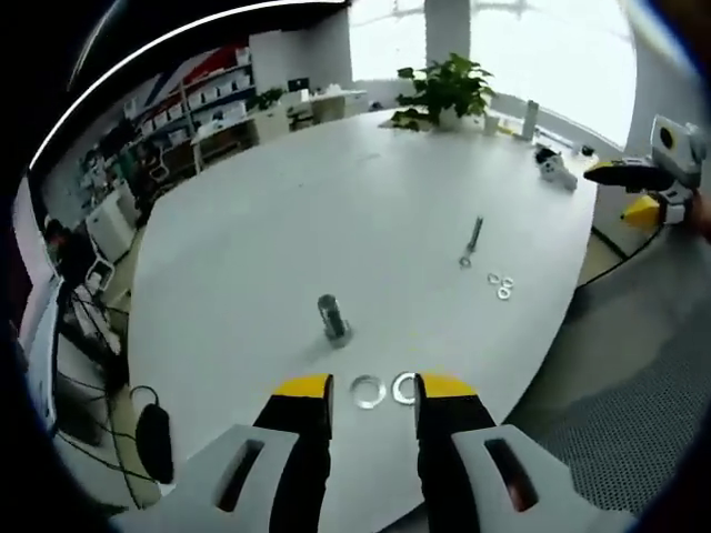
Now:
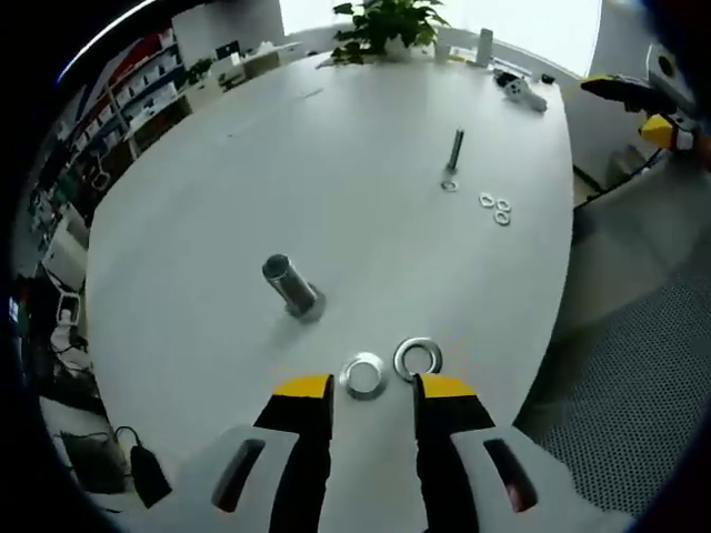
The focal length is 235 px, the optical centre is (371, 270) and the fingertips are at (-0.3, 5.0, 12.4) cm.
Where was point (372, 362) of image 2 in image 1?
[377, 384]
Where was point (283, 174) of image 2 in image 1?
[338, 230]
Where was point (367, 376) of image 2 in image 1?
[371, 394]
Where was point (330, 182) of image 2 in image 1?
[374, 245]
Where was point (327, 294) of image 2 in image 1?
[354, 329]
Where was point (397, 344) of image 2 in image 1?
[397, 374]
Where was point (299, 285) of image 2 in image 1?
[338, 318]
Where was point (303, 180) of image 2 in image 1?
[353, 238]
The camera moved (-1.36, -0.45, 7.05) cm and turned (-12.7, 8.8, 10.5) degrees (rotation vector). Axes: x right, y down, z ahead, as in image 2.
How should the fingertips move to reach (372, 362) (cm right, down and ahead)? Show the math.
Same point in image 1: (377, 384)
Lens distortion: too large to triangulate
Depth ≈ 16.6 cm
Right of the camera ≈ 0.1 cm
Down from the camera ≈ 6.8 cm
From the fingertips = (right, down, depth) - fingertips = (0.1, 6.8, 16.6) - (-0.3, 5.0, 12.4) = (0.4, 1.8, 4.2) cm
Between the fingers? no
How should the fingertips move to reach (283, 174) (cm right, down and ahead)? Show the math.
Same point in image 1: (338, 230)
Lens distortion: too large to triangulate
Depth ≈ 27.3 cm
Right of the camera ≈ -11.4 cm
Down from the camera ≈ -12.4 cm
From the fingertips = (right, down, depth) - fingertips = (-11.4, -12.4, 27.3) - (-0.3, 5.0, 12.4) = (-11.1, -17.4, 14.9) cm
Between the fingers? no
